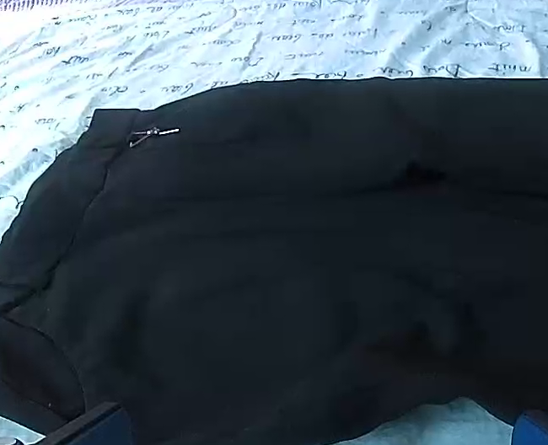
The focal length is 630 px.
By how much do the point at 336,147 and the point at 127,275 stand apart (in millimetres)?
167

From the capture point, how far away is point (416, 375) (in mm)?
251

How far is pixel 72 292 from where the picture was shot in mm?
354

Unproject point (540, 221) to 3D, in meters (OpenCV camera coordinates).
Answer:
(0.150, -0.002, 0.332)

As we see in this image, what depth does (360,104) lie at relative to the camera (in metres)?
0.481

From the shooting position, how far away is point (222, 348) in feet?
0.973

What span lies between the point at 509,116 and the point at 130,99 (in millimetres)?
349

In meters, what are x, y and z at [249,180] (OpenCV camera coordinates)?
(-0.016, -0.027, 0.408)

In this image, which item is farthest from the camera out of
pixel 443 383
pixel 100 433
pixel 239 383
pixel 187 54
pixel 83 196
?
pixel 187 54

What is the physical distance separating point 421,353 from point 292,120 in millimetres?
251

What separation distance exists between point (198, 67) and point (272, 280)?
1.192 ft

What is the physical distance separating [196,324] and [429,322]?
0.381 feet

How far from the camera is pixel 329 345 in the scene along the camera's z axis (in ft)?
0.934

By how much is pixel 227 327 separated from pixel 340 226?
0.093 metres

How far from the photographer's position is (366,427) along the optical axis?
23.8cm

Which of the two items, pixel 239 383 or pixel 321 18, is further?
pixel 321 18

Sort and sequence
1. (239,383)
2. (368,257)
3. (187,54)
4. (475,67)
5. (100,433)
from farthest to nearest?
(187,54), (475,67), (368,257), (239,383), (100,433)

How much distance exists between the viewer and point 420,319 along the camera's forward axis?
28.8 centimetres

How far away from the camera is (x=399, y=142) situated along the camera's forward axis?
418 millimetres

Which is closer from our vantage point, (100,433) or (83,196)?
(100,433)

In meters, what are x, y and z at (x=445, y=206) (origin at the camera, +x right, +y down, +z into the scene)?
(0.100, -0.010, 0.357)

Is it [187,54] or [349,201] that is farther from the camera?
[187,54]

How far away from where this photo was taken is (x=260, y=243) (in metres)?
0.357
